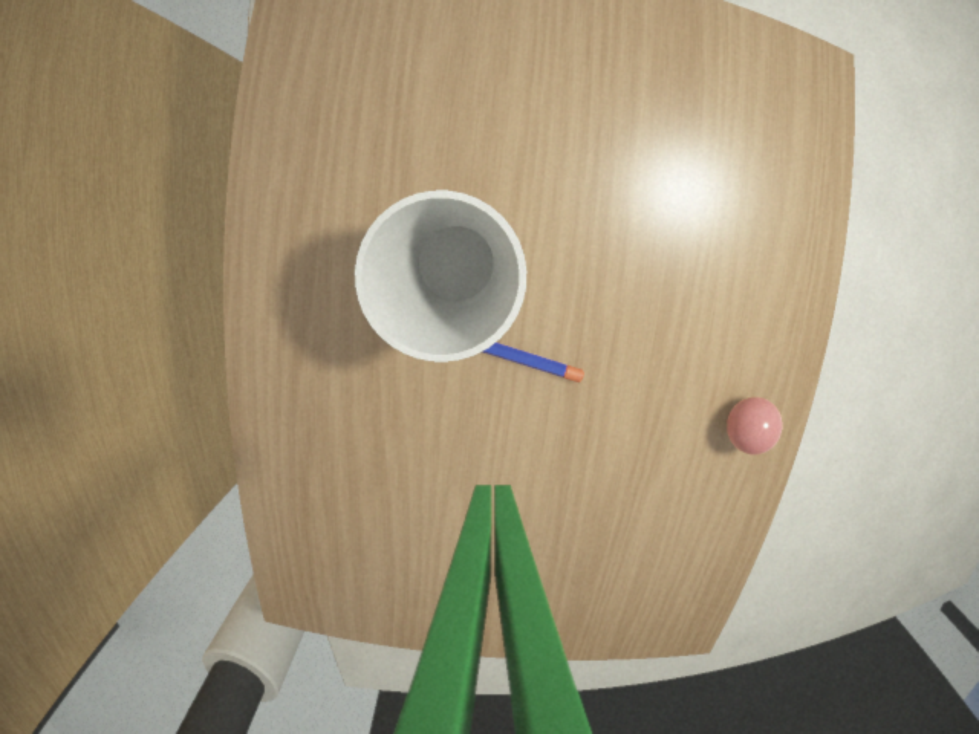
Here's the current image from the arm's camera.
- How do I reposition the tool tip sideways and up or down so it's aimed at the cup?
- Left 31 mm, up 36 mm.
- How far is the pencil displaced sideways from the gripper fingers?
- Right 27 mm.
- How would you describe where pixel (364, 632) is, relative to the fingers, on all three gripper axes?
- Left 113 mm, down 269 mm, forward 186 mm.
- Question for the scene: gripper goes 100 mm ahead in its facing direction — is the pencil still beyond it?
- Yes.
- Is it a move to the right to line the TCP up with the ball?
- Yes.
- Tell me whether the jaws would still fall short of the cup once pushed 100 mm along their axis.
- Yes.
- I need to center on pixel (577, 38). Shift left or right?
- Right.
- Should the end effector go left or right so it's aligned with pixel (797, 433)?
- Right.
